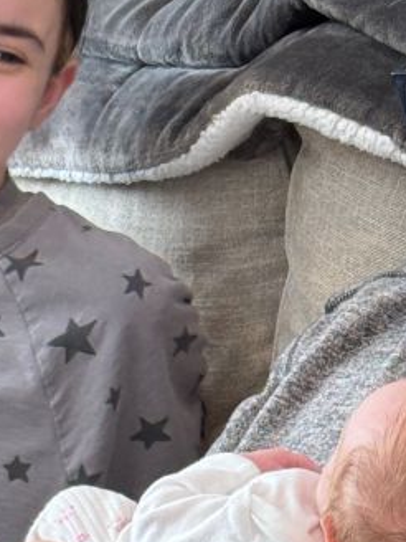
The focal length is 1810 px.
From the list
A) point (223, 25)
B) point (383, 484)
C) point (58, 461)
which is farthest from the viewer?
point (223, 25)

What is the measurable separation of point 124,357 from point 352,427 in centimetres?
50

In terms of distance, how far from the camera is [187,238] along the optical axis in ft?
6.45

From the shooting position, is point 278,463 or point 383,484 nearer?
point 383,484

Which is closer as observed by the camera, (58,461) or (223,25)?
(58,461)

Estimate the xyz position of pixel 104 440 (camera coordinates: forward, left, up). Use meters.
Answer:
(1.63, 0.09, -0.15)

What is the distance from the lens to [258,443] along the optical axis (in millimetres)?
1519

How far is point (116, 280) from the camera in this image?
168cm

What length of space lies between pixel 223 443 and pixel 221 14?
0.59 meters

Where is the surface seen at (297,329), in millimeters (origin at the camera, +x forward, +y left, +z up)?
(1871, -98, -60)

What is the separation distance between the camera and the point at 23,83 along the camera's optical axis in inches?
66.6

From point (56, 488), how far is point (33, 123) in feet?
1.17

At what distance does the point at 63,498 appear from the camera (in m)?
1.43

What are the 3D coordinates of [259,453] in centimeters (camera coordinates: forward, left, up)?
(135, -4, -14)

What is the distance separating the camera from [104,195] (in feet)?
6.72

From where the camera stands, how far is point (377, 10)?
176 cm

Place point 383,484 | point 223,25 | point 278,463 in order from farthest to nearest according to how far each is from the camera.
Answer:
point 223,25 → point 278,463 → point 383,484

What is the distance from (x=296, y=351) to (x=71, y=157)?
1.85 ft

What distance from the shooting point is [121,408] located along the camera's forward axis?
5.41 feet

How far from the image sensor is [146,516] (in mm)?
1254

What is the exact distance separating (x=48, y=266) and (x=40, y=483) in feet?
0.67

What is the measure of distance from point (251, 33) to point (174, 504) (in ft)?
2.58

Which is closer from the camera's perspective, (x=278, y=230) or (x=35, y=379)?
(x=35, y=379)
